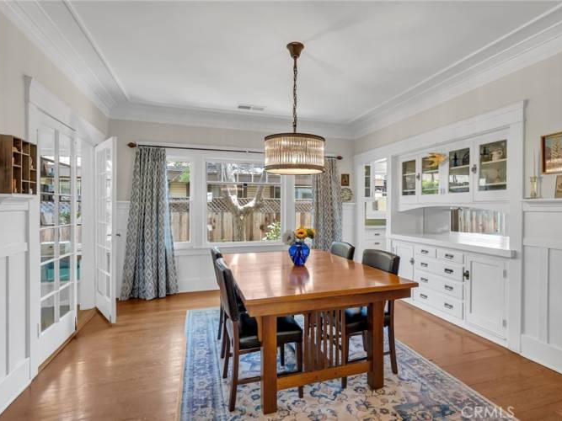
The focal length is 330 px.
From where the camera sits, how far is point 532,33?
2.44 metres

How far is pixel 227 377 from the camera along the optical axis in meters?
2.47

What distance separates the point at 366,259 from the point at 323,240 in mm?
2354

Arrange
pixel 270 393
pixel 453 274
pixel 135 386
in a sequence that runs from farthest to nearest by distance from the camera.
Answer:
1. pixel 453 274
2. pixel 135 386
3. pixel 270 393

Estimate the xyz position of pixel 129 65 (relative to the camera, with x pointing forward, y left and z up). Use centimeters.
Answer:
(329, 148, 143)

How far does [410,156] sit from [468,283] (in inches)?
70.5

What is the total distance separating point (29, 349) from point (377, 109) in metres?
4.48

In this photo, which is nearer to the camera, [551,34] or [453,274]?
[551,34]

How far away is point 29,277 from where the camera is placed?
96.0 inches

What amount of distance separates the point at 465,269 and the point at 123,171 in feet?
14.7

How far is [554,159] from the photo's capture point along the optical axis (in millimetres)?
2438

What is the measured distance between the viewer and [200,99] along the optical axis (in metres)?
4.26

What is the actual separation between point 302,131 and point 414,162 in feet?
6.11

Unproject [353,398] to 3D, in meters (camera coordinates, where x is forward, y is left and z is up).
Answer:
(2.15, -0.49, -1.26)

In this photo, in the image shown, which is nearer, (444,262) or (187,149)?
(444,262)

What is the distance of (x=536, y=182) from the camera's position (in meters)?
2.57

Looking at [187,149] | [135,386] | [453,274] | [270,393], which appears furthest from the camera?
[187,149]

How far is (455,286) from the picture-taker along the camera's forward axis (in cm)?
340

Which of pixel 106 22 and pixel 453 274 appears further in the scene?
pixel 453 274

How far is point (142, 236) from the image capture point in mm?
4564

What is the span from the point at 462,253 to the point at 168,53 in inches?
137

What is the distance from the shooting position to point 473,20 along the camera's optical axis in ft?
7.63

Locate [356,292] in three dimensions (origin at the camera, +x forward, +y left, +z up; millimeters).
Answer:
(1992, -473, -510)
